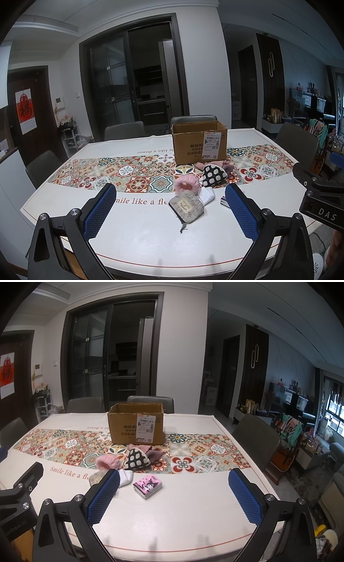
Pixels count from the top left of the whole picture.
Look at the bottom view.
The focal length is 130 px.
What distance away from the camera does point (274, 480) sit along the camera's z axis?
1260 mm

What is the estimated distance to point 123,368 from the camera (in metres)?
3.46

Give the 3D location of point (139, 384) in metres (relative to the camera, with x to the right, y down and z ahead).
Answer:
(-0.505, -0.668, 1.827)

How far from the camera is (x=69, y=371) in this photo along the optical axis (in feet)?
4.75

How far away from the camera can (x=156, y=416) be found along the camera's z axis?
517mm

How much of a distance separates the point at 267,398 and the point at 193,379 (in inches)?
78.13

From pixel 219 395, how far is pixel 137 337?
287.3 centimetres

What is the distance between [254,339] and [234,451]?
2789 millimetres

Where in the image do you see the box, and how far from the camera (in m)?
(135, 424), 0.522 m

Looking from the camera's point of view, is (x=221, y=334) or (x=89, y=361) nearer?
(x=89, y=361)

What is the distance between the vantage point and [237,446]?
612 millimetres

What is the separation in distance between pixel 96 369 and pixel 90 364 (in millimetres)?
134

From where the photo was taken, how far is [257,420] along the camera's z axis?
63.9cm

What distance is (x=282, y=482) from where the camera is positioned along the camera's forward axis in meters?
1.24

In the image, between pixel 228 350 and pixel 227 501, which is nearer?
pixel 227 501

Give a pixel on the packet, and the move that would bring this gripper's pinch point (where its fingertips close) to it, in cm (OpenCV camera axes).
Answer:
(148, 487), offset (-7.4, 12.1, 21.3)

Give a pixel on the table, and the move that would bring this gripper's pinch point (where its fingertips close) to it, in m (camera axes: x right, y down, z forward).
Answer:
(193, 508), offset (0.053, 0.178, 0.188)

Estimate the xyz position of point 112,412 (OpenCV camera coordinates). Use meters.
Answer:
(-0.276, -0.080, 0.548)

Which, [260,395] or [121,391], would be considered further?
[121,391]

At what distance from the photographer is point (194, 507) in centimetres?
32.0
